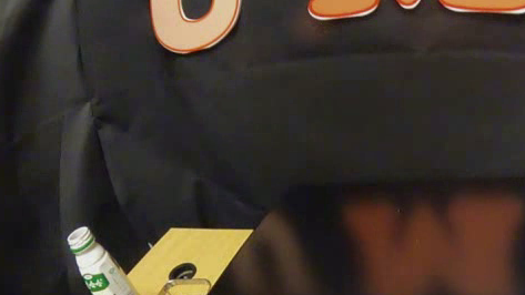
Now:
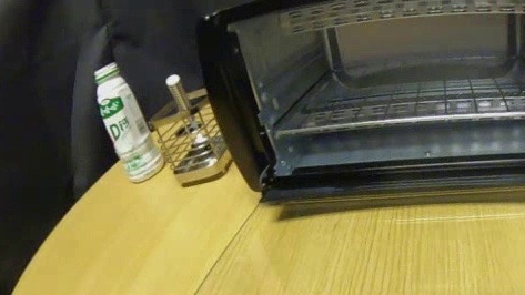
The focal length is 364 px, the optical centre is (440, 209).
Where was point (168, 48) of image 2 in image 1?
[158, 140]
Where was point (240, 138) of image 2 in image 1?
out of view
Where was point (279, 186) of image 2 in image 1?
out of view
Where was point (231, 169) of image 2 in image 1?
out of view
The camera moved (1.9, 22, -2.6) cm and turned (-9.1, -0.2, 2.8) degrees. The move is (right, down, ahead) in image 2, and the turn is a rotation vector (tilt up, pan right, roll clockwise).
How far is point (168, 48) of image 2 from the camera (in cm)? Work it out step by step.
In image 1: (158, 140)
Lens distortion: too large to triangulate
Depth: about 64.0 cm
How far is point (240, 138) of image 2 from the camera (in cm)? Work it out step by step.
In image 1: out of view, so can't triangulate
Depth: about 24.8 cm
